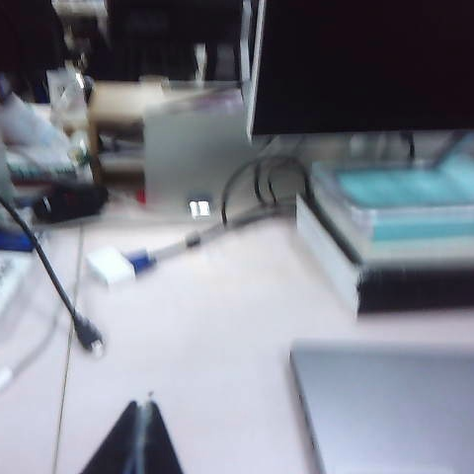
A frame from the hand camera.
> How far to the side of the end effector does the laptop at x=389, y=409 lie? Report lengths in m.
0.182 to the right
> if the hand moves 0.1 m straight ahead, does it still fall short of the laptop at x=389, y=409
Yes.
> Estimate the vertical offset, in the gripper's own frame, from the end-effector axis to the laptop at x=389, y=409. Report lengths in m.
0.238 down
